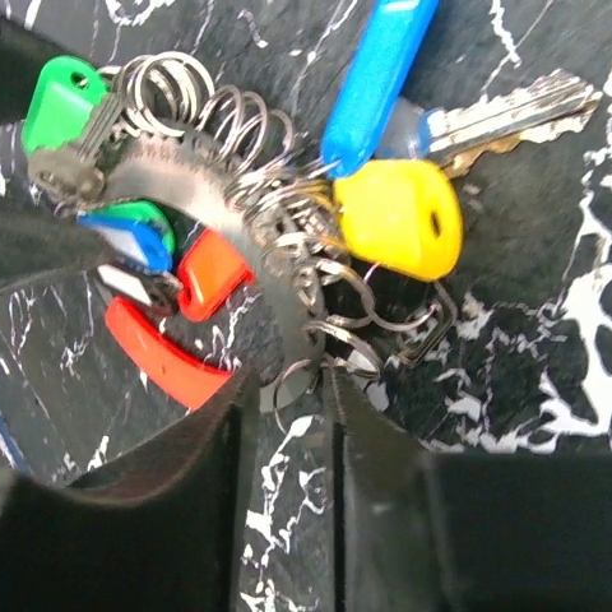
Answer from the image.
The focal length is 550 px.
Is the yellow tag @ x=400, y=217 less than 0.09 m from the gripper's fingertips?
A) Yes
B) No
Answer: A
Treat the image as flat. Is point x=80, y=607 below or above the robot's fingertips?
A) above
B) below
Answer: B
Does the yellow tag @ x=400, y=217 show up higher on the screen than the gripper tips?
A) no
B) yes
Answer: B
